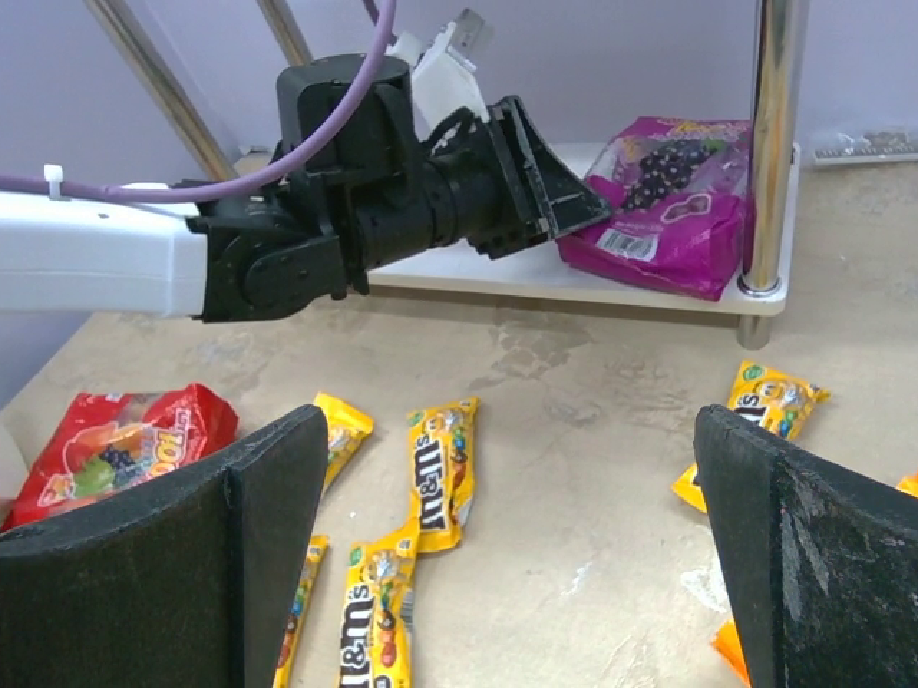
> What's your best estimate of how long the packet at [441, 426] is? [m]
0.114 m
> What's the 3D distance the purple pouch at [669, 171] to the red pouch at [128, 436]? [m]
0.489 m
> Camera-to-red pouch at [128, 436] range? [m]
0.513 m
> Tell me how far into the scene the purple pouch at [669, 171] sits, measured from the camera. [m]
0.482 m
